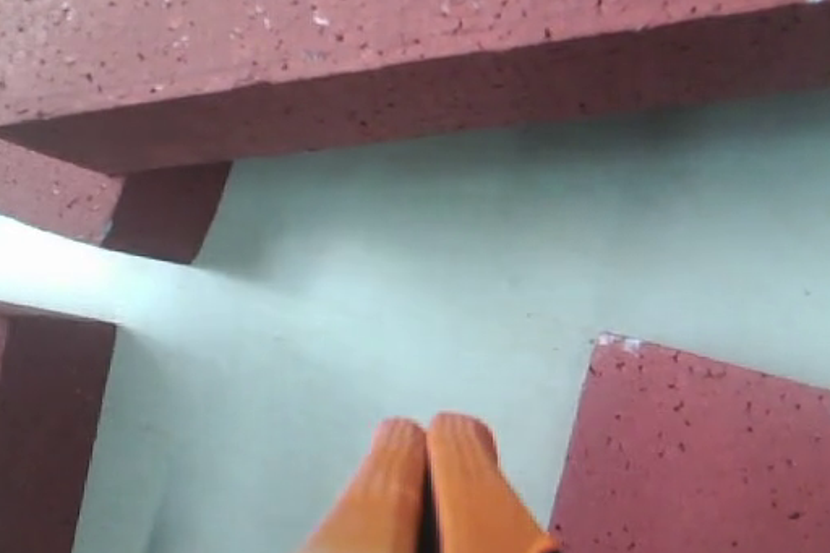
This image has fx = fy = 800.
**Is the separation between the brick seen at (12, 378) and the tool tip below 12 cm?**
No

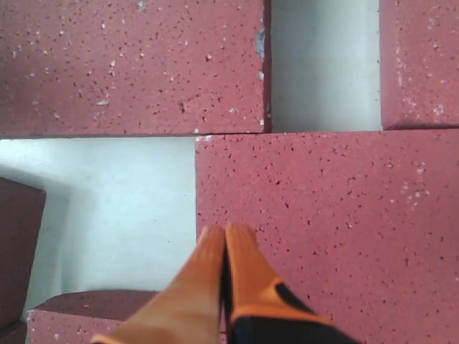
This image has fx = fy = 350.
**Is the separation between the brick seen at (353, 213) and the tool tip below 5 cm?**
No

